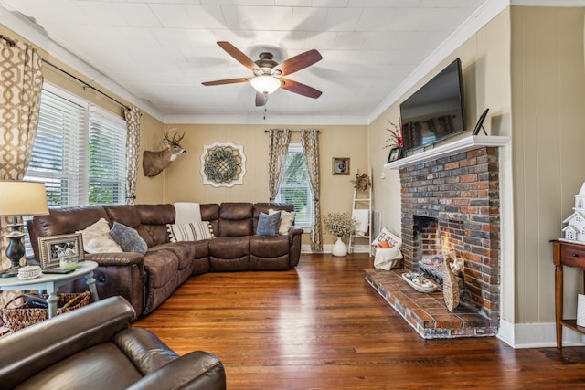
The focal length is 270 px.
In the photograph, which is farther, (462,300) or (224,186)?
(224,186)

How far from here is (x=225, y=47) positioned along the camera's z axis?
7.40ft

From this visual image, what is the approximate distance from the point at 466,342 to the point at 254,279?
2.47 metres

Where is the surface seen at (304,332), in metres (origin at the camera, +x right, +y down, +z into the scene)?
(0.10, 1.14, 2.28)

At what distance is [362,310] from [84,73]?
13.1 feet

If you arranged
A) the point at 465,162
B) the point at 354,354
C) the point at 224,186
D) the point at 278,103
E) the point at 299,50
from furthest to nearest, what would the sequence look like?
1. the point at 224,186
2. the point at 278,103
3. the point at 299,50
4. the point at 465,162
5. the point at 354,354

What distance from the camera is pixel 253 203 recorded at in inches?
207

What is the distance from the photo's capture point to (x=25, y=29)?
2.40 m

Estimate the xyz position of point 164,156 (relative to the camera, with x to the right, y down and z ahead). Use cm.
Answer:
(-213, -64, 460)

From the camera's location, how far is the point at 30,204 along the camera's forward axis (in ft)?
6.07

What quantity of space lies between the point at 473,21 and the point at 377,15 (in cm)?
84

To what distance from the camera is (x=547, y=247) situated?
2.05 metres

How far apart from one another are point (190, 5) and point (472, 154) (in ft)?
8.43

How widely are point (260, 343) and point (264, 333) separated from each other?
0.49ft

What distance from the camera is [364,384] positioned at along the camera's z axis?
166 centimetres

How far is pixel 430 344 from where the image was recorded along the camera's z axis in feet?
6.81

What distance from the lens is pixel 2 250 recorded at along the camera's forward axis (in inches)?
83.1

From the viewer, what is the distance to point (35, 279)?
1864 mm

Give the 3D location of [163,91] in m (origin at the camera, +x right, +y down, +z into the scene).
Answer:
(-1.88, -1.50, 3.99)

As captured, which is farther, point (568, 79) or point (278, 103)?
point (278, 103)

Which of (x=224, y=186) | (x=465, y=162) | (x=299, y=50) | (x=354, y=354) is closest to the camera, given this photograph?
(x=354, y=354)

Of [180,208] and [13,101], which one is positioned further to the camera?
[180,208]

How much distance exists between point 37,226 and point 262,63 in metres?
2.49
